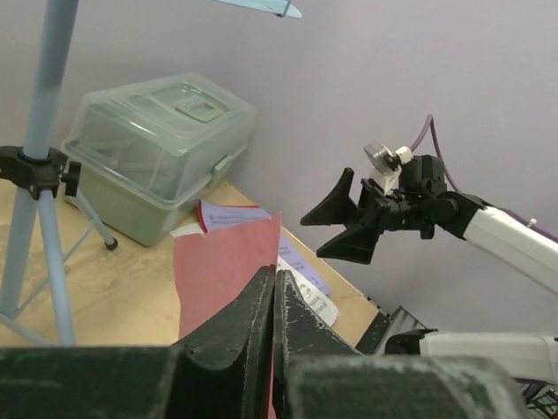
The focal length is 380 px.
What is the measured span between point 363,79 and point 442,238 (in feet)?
1.305

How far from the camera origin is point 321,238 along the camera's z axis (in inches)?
38.47

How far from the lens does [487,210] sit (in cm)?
51.8

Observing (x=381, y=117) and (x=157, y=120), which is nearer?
(x=157, y=120)

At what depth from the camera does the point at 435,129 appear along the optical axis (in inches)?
31.29

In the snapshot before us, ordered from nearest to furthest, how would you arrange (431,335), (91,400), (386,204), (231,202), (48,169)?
(91,400)
(48,169)
(386,204)
(431,335)
(231,202)

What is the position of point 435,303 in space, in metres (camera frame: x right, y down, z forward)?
(0.368, 0.221, 0.872)

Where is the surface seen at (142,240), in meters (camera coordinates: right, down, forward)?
(-0.242, 0.055, 0.684)

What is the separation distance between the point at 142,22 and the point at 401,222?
2.087ft

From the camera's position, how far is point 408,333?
0.610 meters

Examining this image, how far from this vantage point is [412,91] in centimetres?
80.4

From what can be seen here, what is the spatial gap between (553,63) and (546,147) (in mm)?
151

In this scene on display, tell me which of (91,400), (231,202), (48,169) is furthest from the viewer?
(231,202)

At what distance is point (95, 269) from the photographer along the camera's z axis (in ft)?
2.000

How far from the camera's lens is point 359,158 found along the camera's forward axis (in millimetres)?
894

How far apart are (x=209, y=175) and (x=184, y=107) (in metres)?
0.137

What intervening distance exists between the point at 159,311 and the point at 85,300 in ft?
0.350

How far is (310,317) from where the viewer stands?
92mm

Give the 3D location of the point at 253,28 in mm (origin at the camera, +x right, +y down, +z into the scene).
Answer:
(-64, -460, 970)

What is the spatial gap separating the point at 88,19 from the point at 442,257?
2.796 ft

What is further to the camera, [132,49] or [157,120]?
[132,49]

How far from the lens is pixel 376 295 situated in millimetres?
944

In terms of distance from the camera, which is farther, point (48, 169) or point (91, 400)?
point (48, 169)
